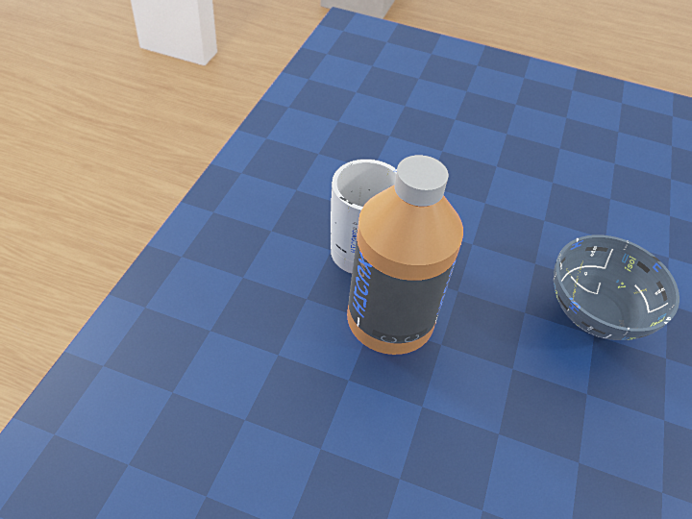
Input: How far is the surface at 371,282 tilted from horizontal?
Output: 90°.
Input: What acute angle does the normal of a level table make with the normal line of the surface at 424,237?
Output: 55°.
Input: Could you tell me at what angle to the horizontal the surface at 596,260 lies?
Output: 60°.
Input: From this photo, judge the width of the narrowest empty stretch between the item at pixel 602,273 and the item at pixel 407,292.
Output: 8.4 cm.
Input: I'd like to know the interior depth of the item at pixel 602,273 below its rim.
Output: 4.0 cm.
